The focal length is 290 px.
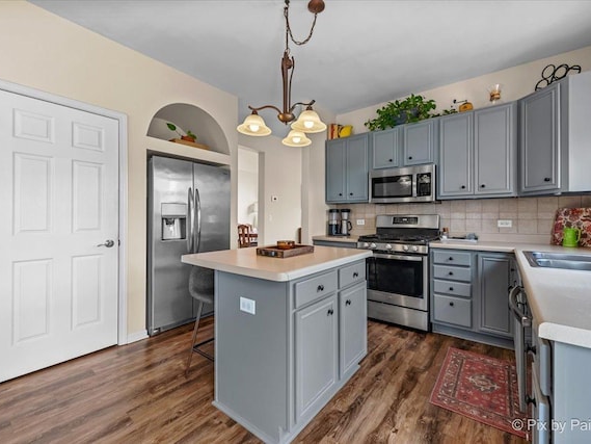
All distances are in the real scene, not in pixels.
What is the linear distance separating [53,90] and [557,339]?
3.23 m

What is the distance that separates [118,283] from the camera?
268 cm

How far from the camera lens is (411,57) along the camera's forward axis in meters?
2.80

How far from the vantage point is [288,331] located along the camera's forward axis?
4.82 feet

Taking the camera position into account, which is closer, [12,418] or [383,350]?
[12,418]

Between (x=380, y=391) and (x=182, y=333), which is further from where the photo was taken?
(x=182, y=333)

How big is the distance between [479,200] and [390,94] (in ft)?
5.39

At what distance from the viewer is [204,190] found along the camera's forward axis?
10.7 ft

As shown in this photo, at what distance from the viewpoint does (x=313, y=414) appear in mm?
1697

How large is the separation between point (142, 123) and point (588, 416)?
337 cm

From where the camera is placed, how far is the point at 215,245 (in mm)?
3393

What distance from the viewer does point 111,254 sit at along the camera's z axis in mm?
2637

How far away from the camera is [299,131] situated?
7.14 ft

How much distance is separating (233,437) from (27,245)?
1.99 meters

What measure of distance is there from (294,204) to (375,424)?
206 inches

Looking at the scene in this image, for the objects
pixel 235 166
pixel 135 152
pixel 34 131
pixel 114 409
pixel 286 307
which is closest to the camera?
pixel 286 307

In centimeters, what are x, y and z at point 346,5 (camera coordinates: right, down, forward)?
(37, -155, 210)

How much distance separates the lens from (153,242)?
2.88 metres

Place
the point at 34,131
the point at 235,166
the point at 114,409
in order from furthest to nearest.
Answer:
the point at 235,166 > the point at 34,131 > the point at 114,409

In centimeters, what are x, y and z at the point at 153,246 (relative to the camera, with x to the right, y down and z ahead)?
(-138, 24, 288)

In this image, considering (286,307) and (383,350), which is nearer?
(286,307)

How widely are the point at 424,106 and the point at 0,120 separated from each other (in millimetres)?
3746

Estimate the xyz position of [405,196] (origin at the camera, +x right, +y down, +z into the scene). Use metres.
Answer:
(1.27, -0.30, 3.35)
